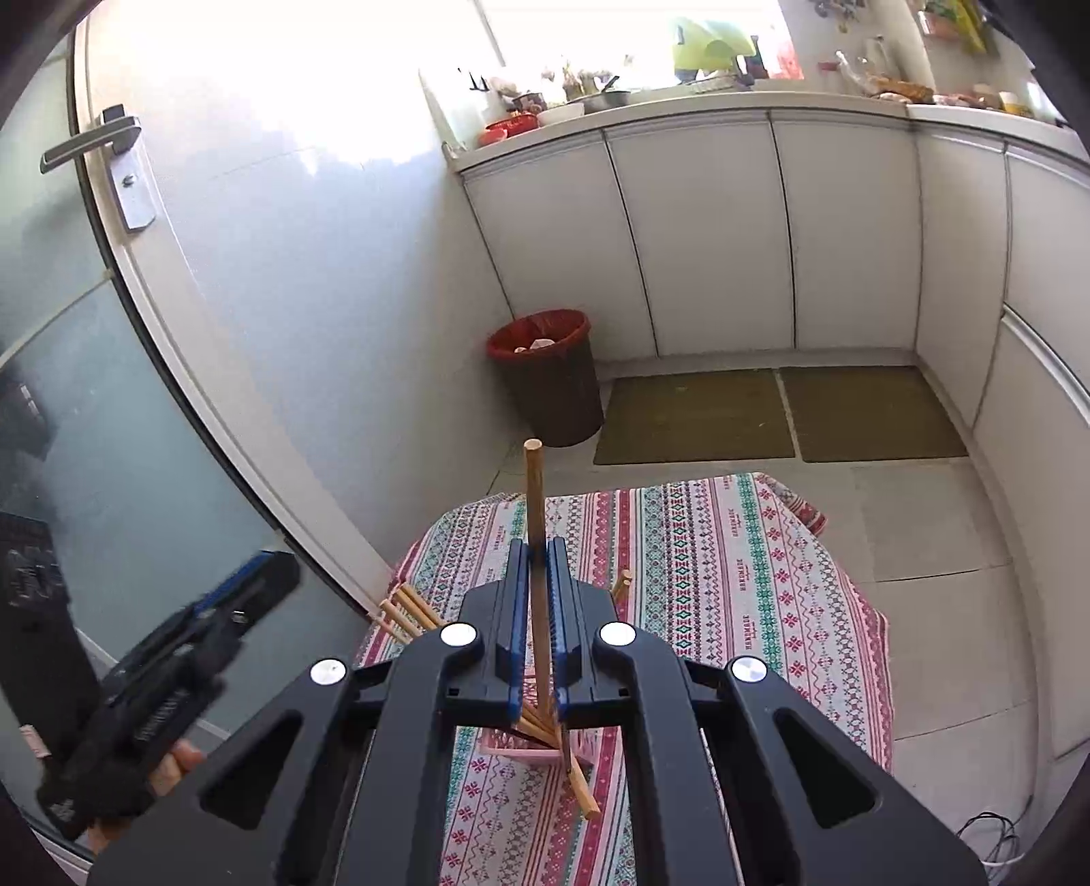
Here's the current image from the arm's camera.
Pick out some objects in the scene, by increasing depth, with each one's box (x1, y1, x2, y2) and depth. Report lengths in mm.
- pink plastic basket: [477, 729, 601, 766], 272 mm
- patterned tablecloth: [394, 474, 892, 886], 431 mm
- brown floor mat: [780, 367, 967, 462], 865 mm
- red bowl: [486, 113, 538, 136], 917 mm
- metal pot: [575, 90, 631, 114], 952 mm
- brown trash bin: [487, 309, 604, 447], 954 mm
- brown floor mat: [594, 369, 794, 465], 1017 mm

